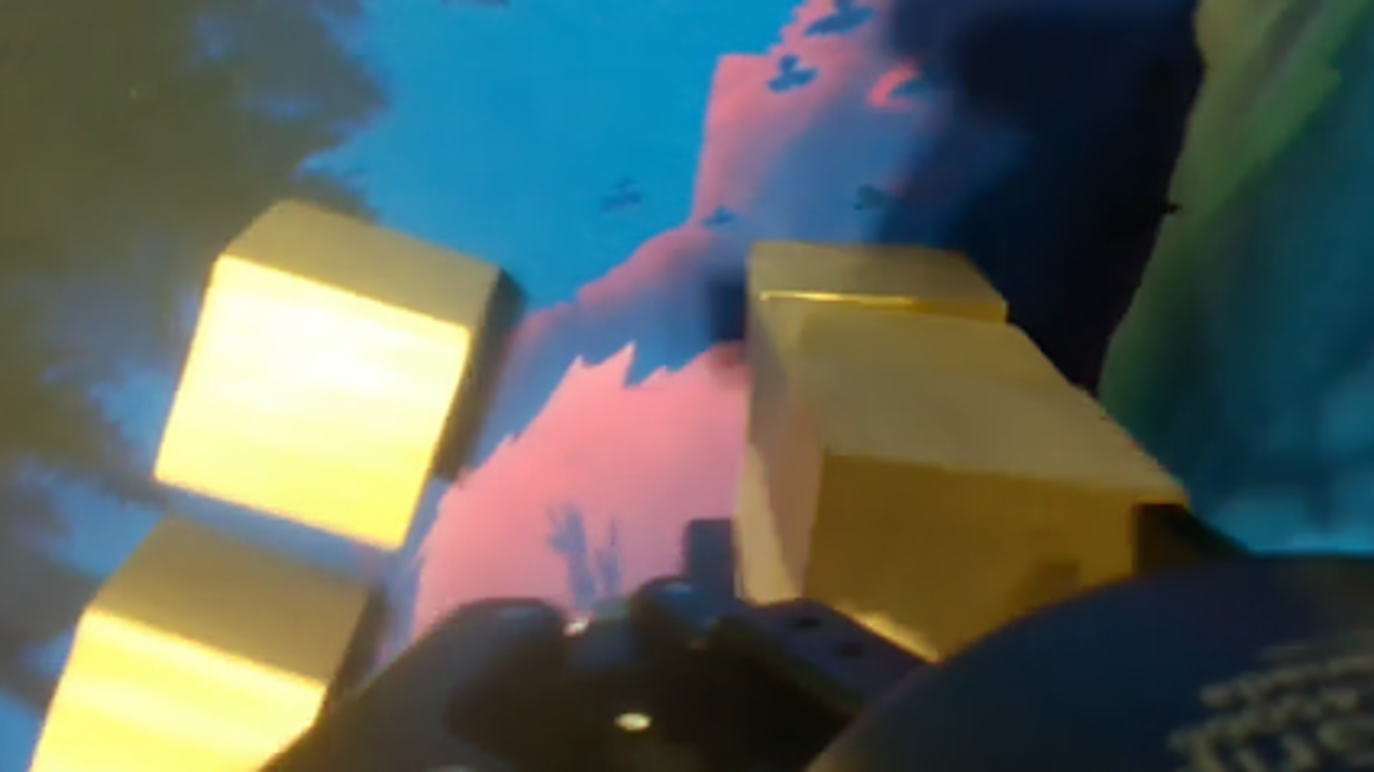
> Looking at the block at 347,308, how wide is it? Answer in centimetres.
6.1 centimetres
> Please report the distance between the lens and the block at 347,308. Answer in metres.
0.339 metres
